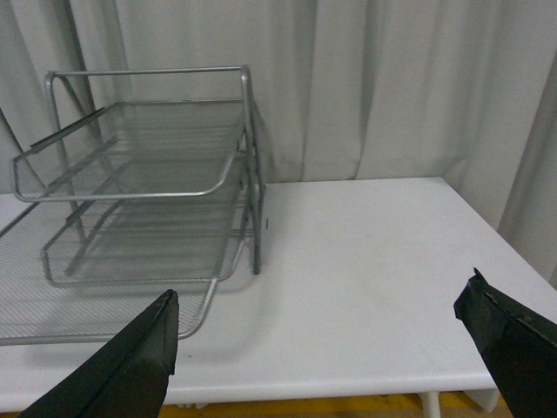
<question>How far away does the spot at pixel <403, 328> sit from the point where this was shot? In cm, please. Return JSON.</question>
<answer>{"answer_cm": 41.7}</answer>
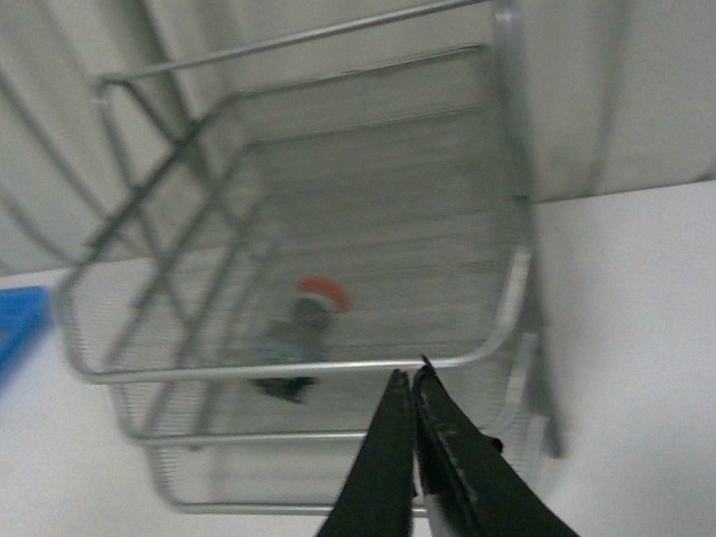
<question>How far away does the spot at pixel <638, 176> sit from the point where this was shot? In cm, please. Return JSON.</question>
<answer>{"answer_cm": 50.3}</answer>
